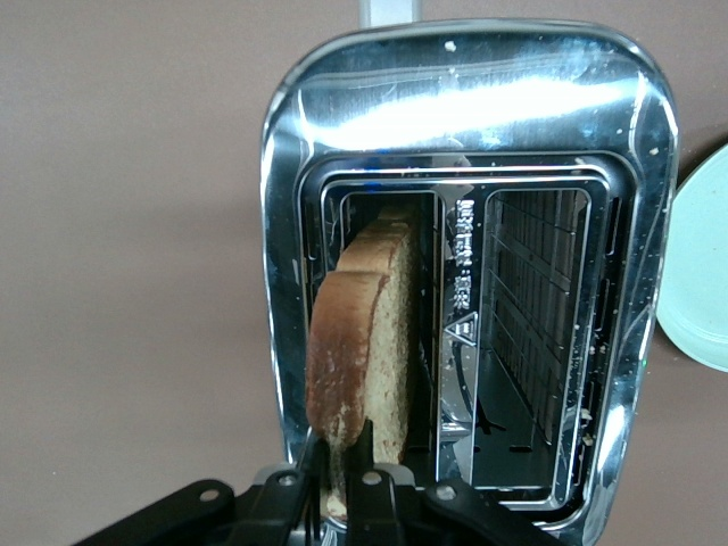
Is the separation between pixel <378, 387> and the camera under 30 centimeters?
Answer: yes
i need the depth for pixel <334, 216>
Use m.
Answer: It's about 0.158 meters away.
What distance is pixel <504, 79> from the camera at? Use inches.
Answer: 5.6 inches.
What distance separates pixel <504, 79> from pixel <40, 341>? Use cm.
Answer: Around 42.2 centimeters, point to point.
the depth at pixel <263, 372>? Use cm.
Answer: Approximately 38.2 centimeters.
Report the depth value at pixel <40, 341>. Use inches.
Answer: Close to 14.9 inches.
